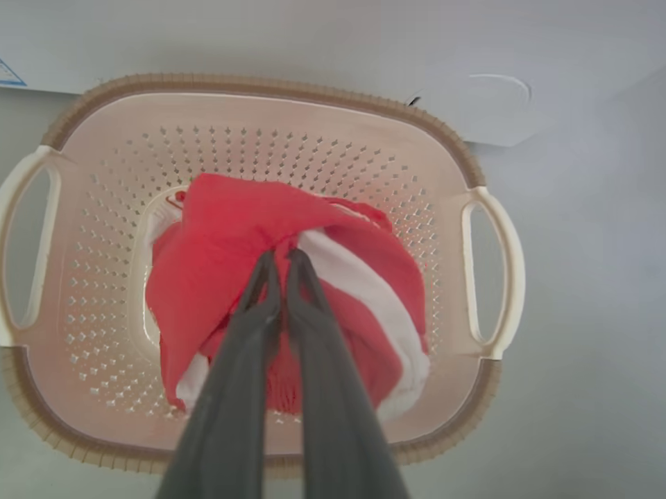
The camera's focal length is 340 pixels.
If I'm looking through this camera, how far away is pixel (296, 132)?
About 10.8 in.

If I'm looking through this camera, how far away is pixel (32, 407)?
About 6.3 in.

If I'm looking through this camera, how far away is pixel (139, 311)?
About 12.1 in.

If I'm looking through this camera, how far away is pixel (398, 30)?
About 9.5 in.

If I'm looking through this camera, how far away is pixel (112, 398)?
About 8.7 in.

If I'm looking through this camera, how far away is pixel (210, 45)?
About 9.8 in.

